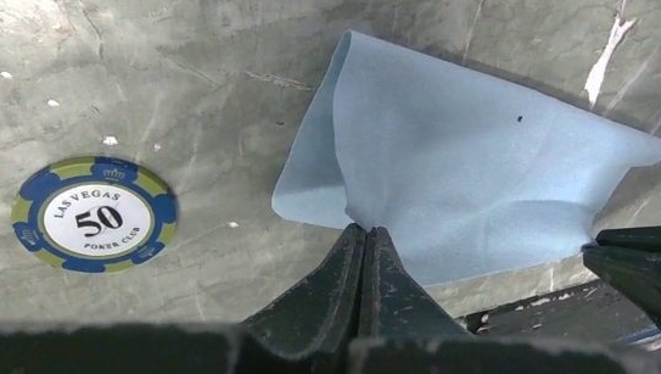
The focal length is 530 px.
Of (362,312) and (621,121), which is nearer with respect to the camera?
(362,312)

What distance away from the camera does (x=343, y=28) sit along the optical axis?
0.14 metres

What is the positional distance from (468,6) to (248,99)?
0.06 m

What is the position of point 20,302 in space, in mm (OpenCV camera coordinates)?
(-91, 34, 167)

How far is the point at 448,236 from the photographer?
180mm

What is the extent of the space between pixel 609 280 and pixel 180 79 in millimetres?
167

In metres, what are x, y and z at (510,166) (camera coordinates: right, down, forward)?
(0.061, -0.007, 0.172)

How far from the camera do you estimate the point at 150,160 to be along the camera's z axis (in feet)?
0.48

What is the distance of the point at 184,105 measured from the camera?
0.14 meters

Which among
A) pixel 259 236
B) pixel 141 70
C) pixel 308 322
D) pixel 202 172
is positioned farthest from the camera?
pixel 259 236

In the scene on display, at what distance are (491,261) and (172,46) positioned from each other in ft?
0.43

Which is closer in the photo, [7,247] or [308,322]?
[308,322]

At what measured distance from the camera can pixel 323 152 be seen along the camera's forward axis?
15.8cm

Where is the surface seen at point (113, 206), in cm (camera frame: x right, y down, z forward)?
(-5.8, 0.5, 15.0)

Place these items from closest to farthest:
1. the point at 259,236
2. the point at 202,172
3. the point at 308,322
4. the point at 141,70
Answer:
the point at 308,322 < the point at 141,70 < the point at 202,172 < the point at 259,236

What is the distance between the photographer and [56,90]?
5.08 inches

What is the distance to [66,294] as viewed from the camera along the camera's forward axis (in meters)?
0.17

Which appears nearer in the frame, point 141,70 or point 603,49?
point 141,70

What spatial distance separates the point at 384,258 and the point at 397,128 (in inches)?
2.11

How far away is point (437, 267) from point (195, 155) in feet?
0.30

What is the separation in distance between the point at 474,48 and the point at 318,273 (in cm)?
8.3

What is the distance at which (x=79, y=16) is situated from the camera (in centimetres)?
12.0

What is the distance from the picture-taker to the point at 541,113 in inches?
6.47
